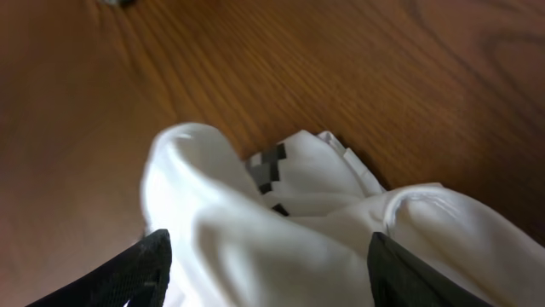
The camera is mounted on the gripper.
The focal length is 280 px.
- From where this photo was taken, how far away is the surface at [376, 145]?
A) 10.6 centimetres
B) 21.8 centimetres
- B
- From where this photo was taken, how far away is the surface at [125, 90]?
A) 42.2 centimetres
B) 26.8 centimetres
- B
- From where this photo was taken, how far away is the surface at [353, 63]?
A) 24.4 centimetres
B) 14.3 centimetres
- A
- From where this photo was taken, how far away is the surface at [422, 285]?
A) 63.1 centimetres
B) 13.6 centimetres
C) 6.3 centimetres
D) 29.3 centimetres
- C
